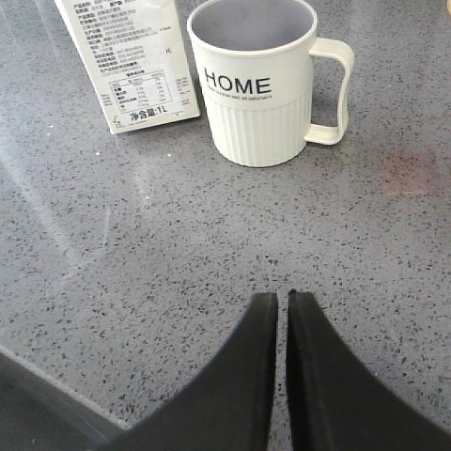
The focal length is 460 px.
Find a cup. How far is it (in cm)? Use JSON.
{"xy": [239, 37], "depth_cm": 34.3}
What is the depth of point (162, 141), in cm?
36.5
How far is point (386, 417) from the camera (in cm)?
6.4
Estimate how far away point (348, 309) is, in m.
0.268
